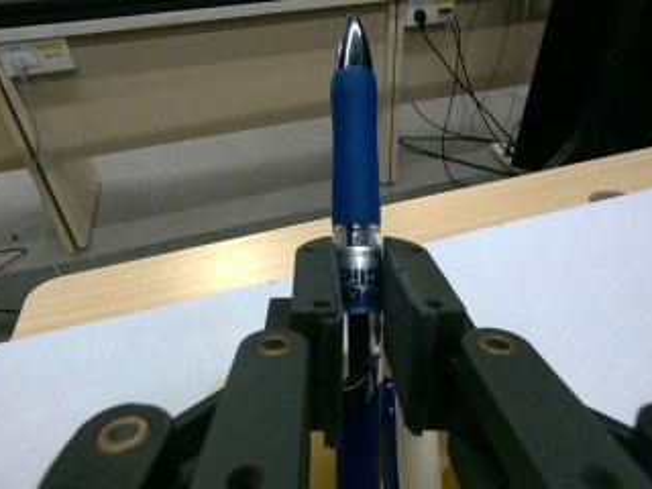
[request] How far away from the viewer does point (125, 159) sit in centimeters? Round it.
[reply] ~222 centimeters.
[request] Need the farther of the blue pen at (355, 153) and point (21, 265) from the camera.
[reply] Point (21, 265).
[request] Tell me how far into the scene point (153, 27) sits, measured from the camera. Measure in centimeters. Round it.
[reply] ~128 centimeters.
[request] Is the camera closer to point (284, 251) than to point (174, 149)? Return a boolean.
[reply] True
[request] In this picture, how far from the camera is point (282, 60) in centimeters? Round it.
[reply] ~144 centimeters.
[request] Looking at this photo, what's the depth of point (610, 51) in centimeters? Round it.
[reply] ~119 centimeters.
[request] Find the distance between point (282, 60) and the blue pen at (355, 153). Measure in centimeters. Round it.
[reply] ~147 centimeters.
